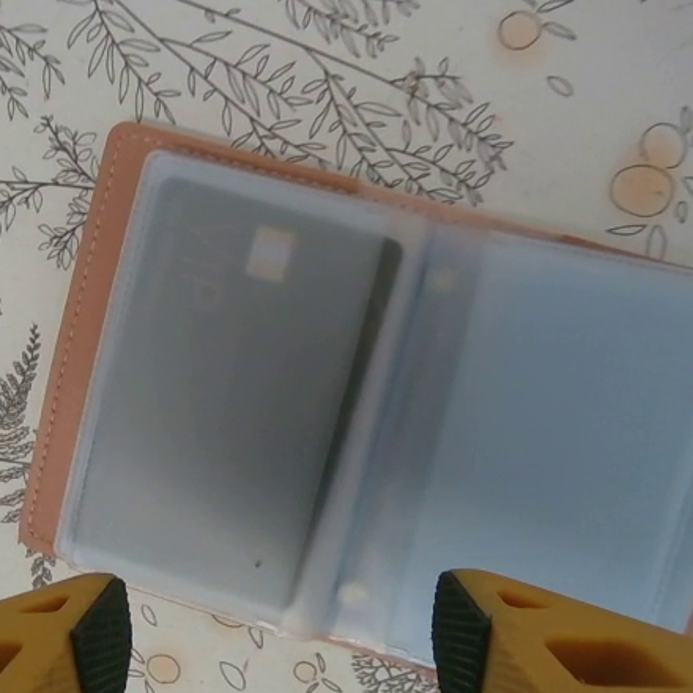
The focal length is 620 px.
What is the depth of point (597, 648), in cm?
7.1
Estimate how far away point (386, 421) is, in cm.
13.4
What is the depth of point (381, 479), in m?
0.135
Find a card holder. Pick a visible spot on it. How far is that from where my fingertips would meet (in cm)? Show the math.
Where the fingertips would meet: at (282, 603), depth ≈ 9.4 cm
Card holder: at (514, 441), depth ≈ 13.1 cm
Ahead = object depth − fingertip depth = 13.1 − 9.4 = 3.7 cm
Right of the fingertips ≈ 4.9 cm
Down from the fingertips ≈ -2.0 cm
Total distance = √(ahead² + right² + down²) = √(3.7² + 4.9² + (-2.0)²) = 6.5 cm
